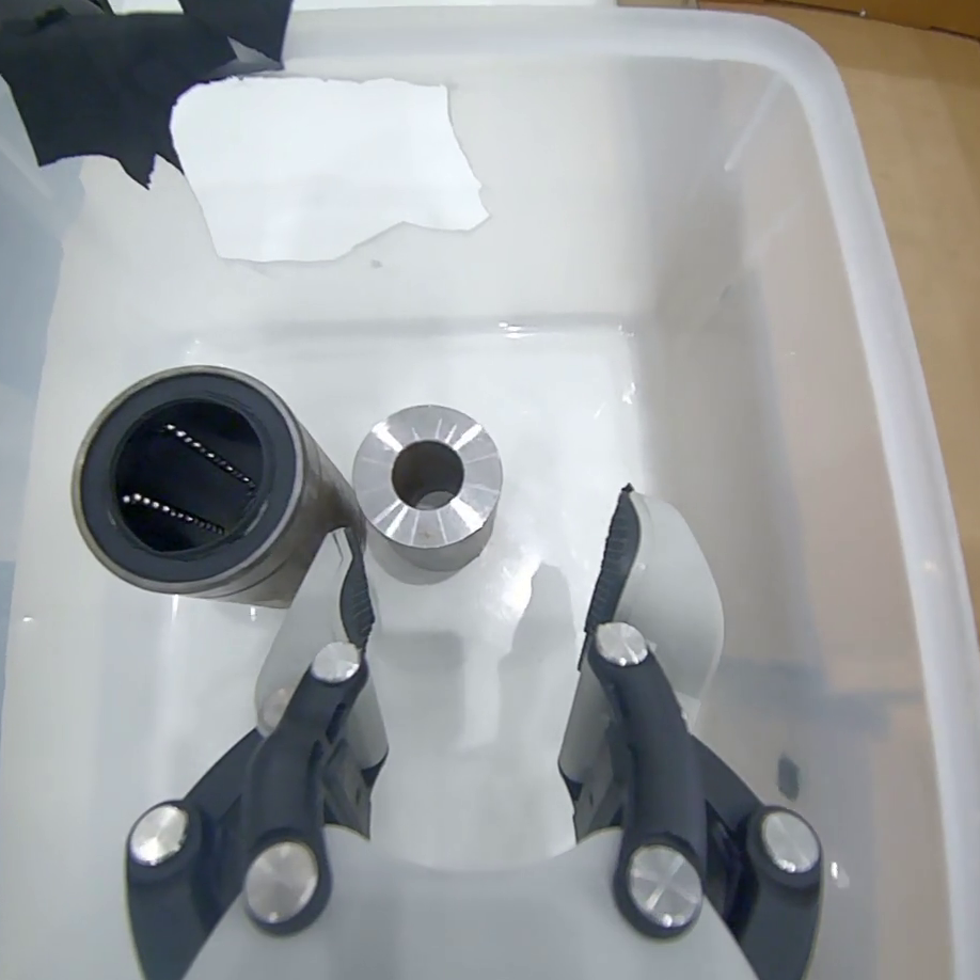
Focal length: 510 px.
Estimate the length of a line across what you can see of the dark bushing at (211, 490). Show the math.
Real size ≈ 5.0 cm
Opposite edges: (123, 577), (292, 413)
Size in the image = sqrt((292 - 123)^2 + (577 - 413)^2) = 235 px
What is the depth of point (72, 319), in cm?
15.2
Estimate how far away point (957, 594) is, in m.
0.080
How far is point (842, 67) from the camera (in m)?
0.222
